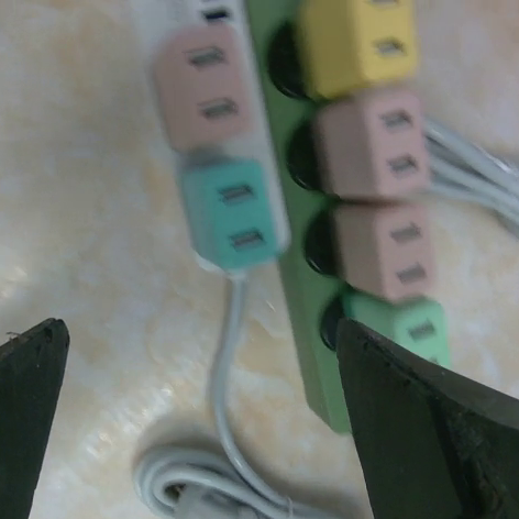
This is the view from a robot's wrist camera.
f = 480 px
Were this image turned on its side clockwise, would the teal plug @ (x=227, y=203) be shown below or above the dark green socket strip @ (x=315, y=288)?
above
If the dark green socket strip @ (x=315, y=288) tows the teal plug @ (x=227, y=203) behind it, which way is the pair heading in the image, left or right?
right
